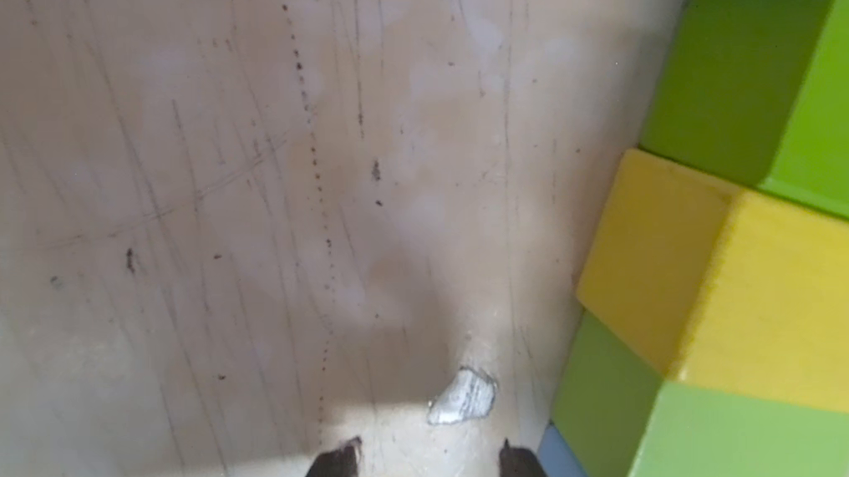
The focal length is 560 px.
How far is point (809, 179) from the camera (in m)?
0.080
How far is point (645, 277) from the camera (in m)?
0.092
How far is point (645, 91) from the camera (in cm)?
10.4
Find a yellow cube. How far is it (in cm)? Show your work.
Pixel: (765, 298)
Edges: (748, 395), (810, 209)
Size in the image = √((810 − 748)² + (395 − 209)²) = 196 px
Real size ≈ 2.8 cm
Depth = focal length × real size / size in the image = 560 × 2.8 / 196 = 8.0 cm
